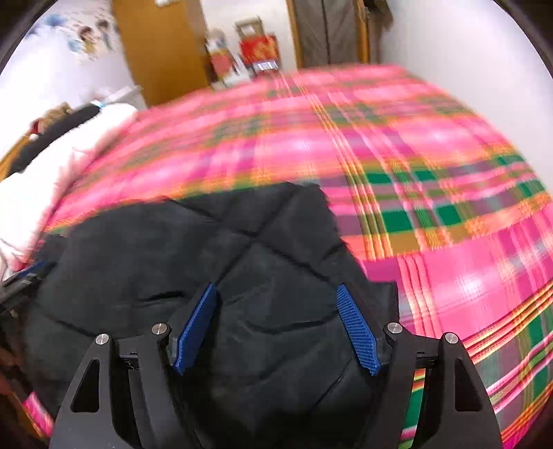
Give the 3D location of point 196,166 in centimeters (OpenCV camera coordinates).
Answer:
(-14.3, -11.8, 35.9)

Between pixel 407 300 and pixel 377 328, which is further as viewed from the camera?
pixel 407 300

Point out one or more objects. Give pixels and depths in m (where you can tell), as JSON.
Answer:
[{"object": "jacket", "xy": [214, 249], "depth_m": 0.144}, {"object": "bedsheet", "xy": [449, 207], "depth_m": 0.201}, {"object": "white duvet", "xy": [52, 173]}]

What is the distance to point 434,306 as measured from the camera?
14.7cm

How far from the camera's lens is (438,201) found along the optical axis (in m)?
0.211

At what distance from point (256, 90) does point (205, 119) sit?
265mm

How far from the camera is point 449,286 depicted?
152 mm

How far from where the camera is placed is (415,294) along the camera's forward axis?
0.159 meters

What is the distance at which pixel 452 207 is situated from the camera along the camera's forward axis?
0.200 m

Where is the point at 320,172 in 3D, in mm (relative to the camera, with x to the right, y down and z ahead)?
(64, -81, 284)

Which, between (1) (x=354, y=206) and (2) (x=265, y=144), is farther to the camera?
(2) (x=265, y=144)

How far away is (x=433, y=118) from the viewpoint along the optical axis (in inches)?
12.45

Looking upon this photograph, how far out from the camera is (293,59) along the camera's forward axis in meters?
1.857

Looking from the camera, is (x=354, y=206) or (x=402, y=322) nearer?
(x=402, y=322)

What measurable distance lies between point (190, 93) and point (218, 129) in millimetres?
1876

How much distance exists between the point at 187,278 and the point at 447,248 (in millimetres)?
252

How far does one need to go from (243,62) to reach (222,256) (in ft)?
8.208

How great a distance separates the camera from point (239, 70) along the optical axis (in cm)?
177.2
